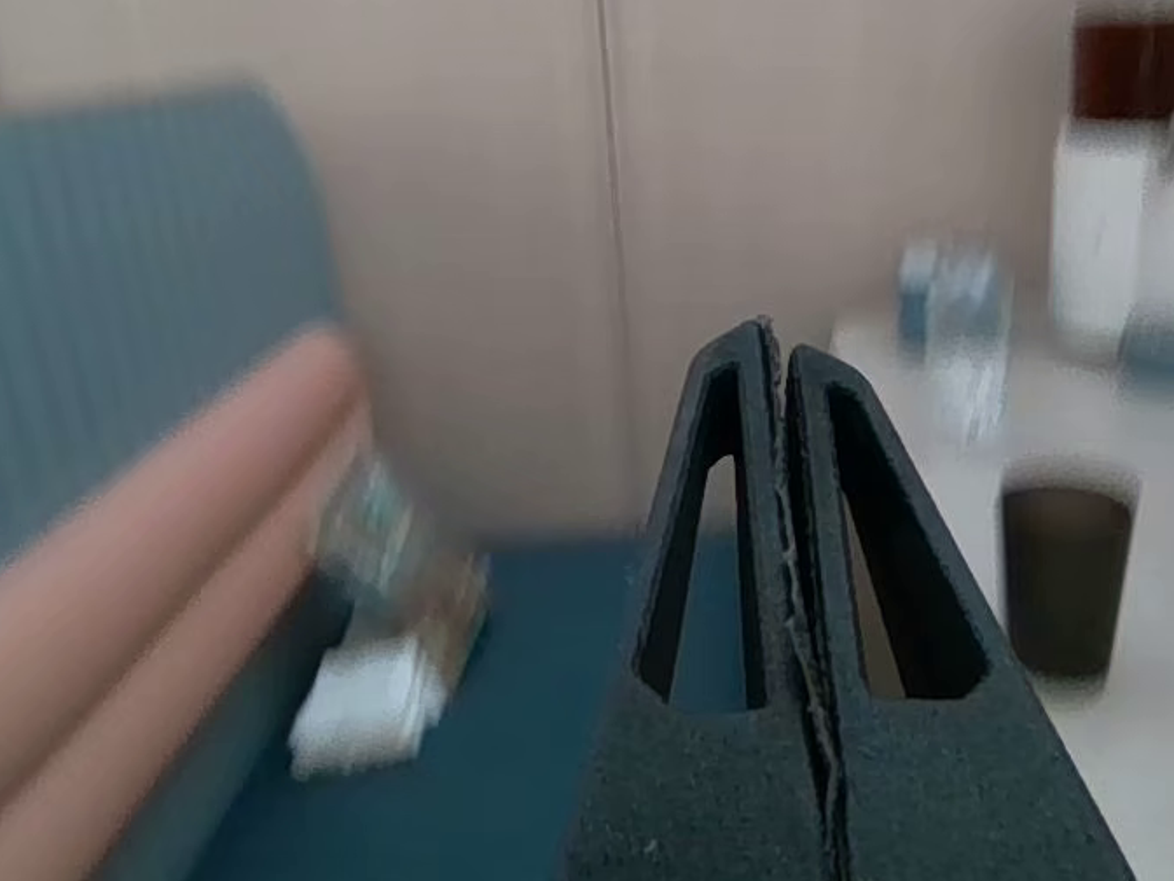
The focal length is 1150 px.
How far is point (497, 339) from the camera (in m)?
1.578
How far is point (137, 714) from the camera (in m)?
0.876
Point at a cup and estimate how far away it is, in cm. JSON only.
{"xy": [1068, 575], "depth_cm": 63.2}
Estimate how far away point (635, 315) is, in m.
1.568
